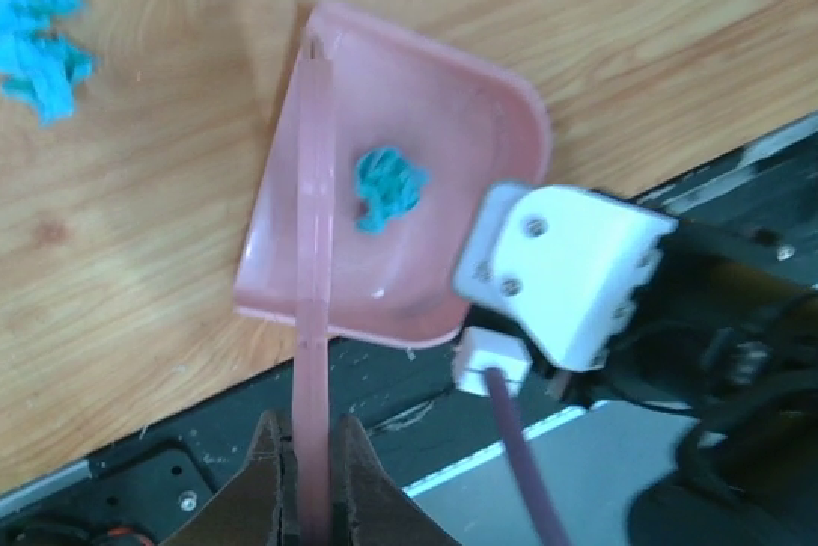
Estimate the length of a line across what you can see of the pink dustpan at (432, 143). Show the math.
Real size ≈ 14.7 cm
Edges: (425, 38), (447, 339)
Size in pixels = √((447 - 425)² + (339 - 38)²) = 302 px
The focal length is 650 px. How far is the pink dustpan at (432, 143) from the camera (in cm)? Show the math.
Depth = focal length × real size / size in pixels = 650 × 14.7 / 302 = 31.6 cm
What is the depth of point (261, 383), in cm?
36.3
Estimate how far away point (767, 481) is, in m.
0.164
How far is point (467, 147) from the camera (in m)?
0.332
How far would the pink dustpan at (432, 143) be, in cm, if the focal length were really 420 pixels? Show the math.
Depth = focal length × real size / size in pixels = 420 × 14.7 / 302 = 20.4 cm
